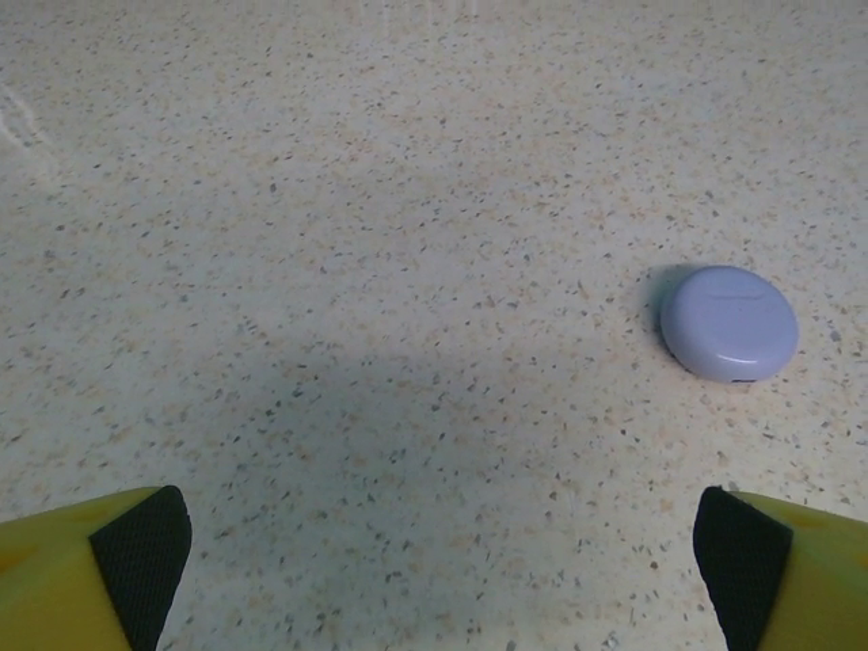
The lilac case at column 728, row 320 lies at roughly 0.197 meters from the camera.
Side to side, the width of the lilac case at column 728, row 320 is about 0.050 meters.
